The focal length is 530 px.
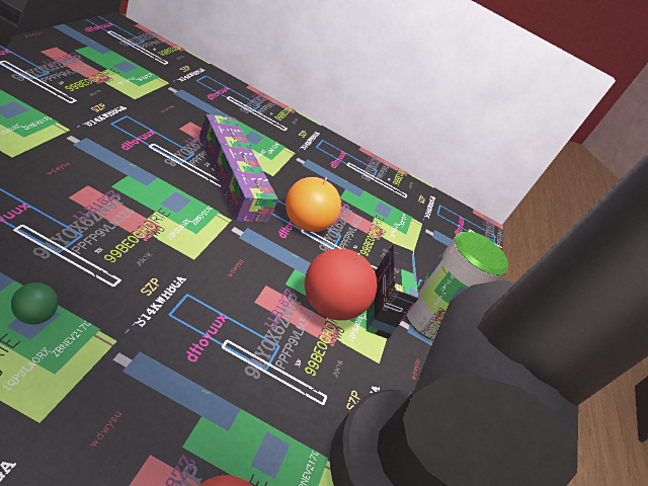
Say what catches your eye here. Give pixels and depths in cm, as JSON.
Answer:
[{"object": "ball", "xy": [34, 303], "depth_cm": 41.7}, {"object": "can", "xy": [454, 277], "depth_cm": 57.0}, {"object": "box", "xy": [237, 169], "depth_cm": 65.4}]

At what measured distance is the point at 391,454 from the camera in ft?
1.37

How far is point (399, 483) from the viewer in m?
0.41

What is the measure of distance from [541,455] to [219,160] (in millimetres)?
507

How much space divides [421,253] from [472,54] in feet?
1.14

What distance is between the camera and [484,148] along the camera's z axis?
0.92 metres

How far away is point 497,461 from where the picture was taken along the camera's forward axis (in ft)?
1.11

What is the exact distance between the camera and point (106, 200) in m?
0.58

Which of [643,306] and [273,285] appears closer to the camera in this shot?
[643,306]

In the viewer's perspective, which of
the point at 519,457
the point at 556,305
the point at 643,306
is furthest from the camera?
the point at 519,457

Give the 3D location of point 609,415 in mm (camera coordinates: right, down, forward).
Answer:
(967, 586, 1805)

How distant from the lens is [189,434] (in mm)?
421

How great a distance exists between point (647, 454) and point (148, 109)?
1.85 m

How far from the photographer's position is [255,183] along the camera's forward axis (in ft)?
2.12

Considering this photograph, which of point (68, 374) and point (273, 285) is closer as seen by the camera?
point (68, 374)

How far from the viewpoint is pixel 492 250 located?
58.2 cm

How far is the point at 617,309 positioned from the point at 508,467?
12.6 centimetres

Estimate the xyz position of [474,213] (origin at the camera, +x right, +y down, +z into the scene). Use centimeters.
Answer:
(26.0, -5.2, 91.8)
